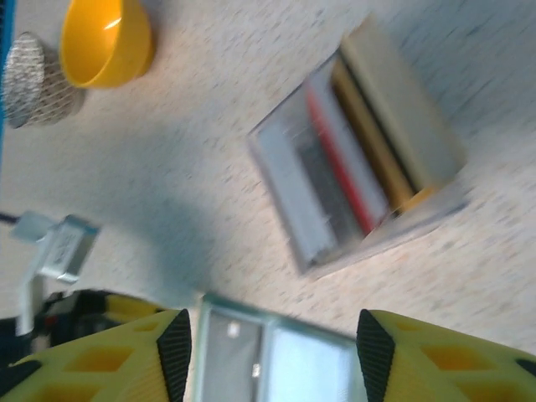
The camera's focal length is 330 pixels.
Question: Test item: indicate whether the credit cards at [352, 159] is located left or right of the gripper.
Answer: right

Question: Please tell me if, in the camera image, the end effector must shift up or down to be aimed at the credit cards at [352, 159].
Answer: up

